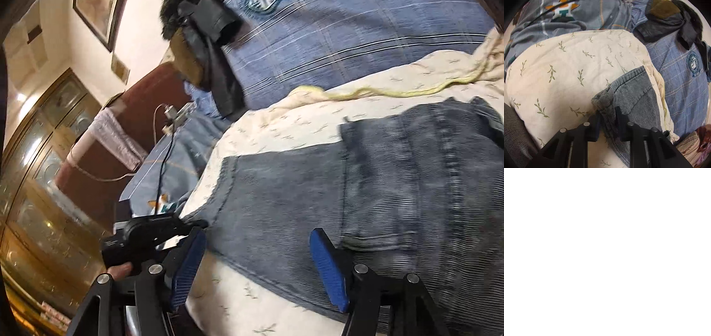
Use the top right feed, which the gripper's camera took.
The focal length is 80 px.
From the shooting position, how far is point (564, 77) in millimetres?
122

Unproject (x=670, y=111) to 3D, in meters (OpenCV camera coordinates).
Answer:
(0.391, 0.147, 0.373)

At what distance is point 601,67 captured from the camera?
0.599 feet

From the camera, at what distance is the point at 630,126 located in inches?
2.97

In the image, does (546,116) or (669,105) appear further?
(669,105)

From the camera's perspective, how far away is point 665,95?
366mm

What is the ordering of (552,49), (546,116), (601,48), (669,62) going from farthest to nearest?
(669,62)
(601,48)
(552,49)
(546,116)

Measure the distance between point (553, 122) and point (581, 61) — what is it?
0.126 metres

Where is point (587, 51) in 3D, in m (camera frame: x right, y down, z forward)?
(-0.049, -0.087, 0.171)

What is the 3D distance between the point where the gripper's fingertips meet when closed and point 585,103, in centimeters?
4.0

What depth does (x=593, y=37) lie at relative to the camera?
0.197 meters

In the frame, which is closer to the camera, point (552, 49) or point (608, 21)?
point (552, 49)

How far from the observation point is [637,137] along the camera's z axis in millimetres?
57

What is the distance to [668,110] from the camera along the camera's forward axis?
378 millimetres

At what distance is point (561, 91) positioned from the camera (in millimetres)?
113

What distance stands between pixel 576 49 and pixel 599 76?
0.081 m

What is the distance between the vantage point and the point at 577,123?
0.369 feet

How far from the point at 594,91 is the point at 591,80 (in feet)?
0.079

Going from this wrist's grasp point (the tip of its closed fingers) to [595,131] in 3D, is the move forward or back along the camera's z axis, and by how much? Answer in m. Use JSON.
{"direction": "back", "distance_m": 0.059}

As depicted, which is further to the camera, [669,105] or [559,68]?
[669,105]

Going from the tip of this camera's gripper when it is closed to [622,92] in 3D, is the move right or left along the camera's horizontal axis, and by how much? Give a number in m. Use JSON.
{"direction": "right", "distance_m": 0.027}

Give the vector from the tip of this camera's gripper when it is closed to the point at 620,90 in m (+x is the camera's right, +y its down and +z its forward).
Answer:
(0.023, -0.030, 0.015)

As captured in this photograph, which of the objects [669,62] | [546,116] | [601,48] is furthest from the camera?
[669,62]

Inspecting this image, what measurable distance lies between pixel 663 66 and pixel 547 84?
1.469ft

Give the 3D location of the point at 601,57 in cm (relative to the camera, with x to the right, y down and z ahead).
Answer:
(-1.8, -7.6, 19.2)

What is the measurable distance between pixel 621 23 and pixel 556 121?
421 millimetres

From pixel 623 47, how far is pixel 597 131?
289mm
